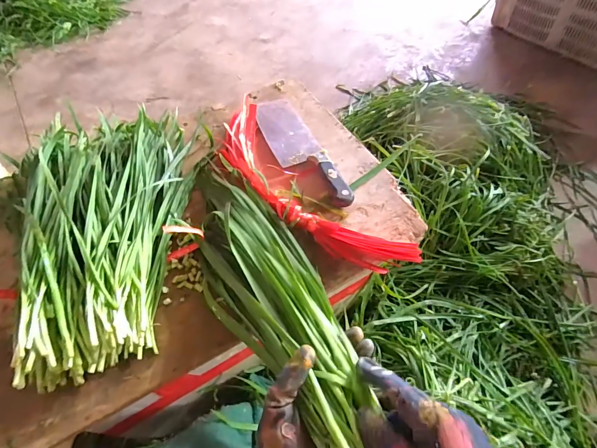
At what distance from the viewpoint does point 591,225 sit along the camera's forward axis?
0.90 m

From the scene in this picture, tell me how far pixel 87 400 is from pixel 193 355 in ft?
0.39

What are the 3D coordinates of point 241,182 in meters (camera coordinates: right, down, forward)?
(-0.082, -0.061, 0.487)

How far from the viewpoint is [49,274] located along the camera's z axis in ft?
1.21

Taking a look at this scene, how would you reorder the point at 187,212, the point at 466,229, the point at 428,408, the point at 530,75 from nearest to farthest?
the point at 428,408 → the point at 187,212 → the point at 466,229 → the point at 530,75

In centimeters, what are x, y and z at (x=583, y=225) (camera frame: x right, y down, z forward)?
(77.1, 0.3, 91.2)

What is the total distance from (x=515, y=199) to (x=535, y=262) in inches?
5.92

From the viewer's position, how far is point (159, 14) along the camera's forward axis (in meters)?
1.67

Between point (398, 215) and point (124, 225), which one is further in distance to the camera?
point (398, 215)

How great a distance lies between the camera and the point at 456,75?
50.95 inches

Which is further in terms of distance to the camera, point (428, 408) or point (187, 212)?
point (187, 212)

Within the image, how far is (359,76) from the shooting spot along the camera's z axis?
1287 millimetres

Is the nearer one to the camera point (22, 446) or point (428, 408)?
point (428, 408)

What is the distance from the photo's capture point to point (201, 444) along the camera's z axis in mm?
347

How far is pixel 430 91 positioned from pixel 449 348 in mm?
660

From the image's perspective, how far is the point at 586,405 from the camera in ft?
2.15

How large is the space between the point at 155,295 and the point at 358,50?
1297 millimetres

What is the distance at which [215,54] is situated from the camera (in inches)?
56.00

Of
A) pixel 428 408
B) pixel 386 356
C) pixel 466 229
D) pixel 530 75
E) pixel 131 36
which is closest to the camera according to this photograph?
pixel 428 408

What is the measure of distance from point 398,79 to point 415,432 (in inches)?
51.35

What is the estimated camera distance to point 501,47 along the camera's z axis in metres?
1.43

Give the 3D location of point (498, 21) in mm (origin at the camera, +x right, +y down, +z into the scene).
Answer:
(872, -883, 1475)

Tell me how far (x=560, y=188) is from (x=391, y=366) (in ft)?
2.55
